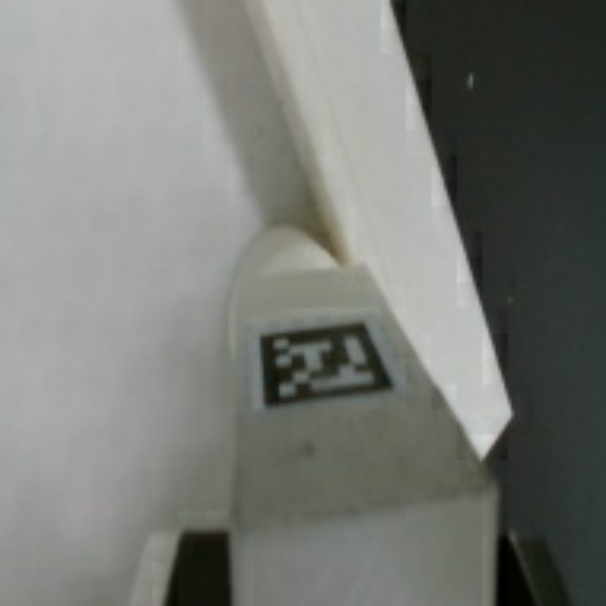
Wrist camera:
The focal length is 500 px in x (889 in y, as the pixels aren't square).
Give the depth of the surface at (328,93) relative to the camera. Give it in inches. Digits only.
5

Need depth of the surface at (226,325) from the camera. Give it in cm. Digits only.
15

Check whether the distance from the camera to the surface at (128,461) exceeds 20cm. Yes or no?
no

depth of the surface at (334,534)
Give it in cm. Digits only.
6

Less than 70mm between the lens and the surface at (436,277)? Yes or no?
no

